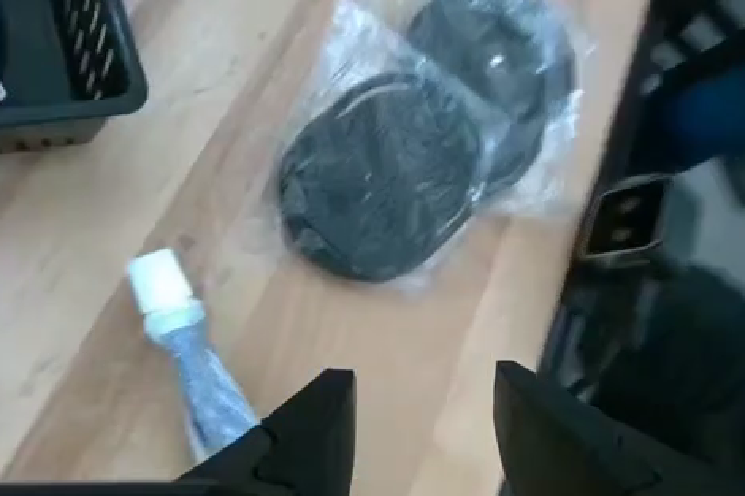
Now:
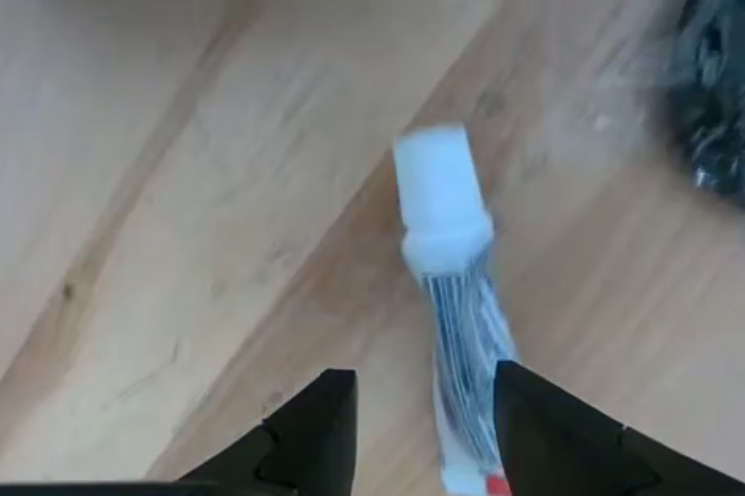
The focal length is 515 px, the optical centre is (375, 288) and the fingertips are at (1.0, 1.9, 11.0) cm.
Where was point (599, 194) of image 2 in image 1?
[269, 285]
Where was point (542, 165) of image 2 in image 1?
[228, 274]
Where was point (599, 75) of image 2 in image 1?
[247, 218]
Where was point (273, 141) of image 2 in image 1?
[31, 286]
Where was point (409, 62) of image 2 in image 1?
[126, 224]
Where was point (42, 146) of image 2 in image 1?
out of view
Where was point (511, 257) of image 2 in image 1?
[223, 334]
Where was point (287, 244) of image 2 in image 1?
[50, 357]
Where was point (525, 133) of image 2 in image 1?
[212, 257]
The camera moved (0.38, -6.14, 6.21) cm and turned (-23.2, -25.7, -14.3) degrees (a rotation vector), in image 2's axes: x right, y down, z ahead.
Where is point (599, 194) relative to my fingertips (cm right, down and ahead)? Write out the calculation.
Match in image 1: (269, 285)
Lens distortion: small
With the camera's turn undone = (269, 285) rotated by (23.2, 25.7, 14.3) degrees = (540, 62)
Disparity in y = 62 − 194 = -132 px
Pixels from centre = 62 − 288 = -226 px
Depth = (focal length × move down − pixels from centre × move ahead) / disparity = (515 × (-6.14) − (-226) × 6.21) / (-132) = (-3162.1 − (-1403.46)) / (-132) = -1758.64 / (-132) = 13.3 cm
Right of the camera = (x − centre x) × depth / focal length = (599 − 375) × 13.3 / 515 = 5.8 cm
Down from the camera = (y − centre y) × depth / focal length = (194 − 288) × 13.3 / 515 = -2.4 cm
Offset = (right, down, depth) − fingertips = (5.8, -2.4, 13.3) − (1.0, 1.9, 11.0) = (4.8, -4.3, 2.3) cm
Would closing now pinch that exact spot? no
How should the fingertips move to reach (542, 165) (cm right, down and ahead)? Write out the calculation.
Match in image 1: (228, 274)
Lens distortion: small
With the camera's turn undone = (228, 274) rotated by (23.2, 25.7, 14.3) degrees = (499, 42)
Disparity in y = 42 − 165 = -123 px
Pixels from centre = 42 − 288 = -246 px
Depth = (focal length × move down − pixels from centre × move ahead) / disparity = (515 × (-6.14) − (-246) × 6.21) / (-123) = (-3162.1 − (-1527.66)) / (-123) = -1634.44 / (-123) = 13.3 cm
Right of the camera = (x − centre x) × depth / focal length = (542 − 375) × 13.3 / 515 = 4.3 cm
Down from the camera = (y − centre y) × depth / focal length = (165 − 288) × 13.3 / 515 = -3.2 cm
Offset = (right, down, depth) − fingertips = (4.3, -3.2, 13.3) − (1.0, 1.9, 11.0) = (3.3, -5.1, 2.3) cm
Would closing now pinch that exact spot? no
